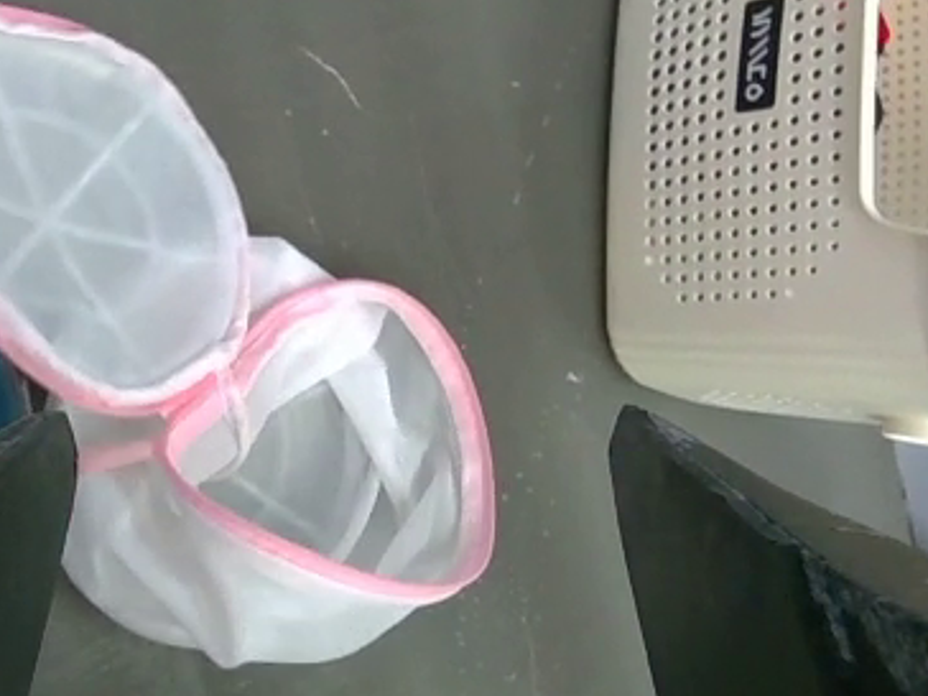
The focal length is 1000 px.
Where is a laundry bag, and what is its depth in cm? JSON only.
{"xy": [286, 472], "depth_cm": 42.9}
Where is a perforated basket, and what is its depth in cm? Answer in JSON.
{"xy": [893, 263], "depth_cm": 42.6}
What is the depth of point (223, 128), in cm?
43.4
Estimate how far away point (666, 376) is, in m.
0.553
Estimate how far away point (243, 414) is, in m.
0.382
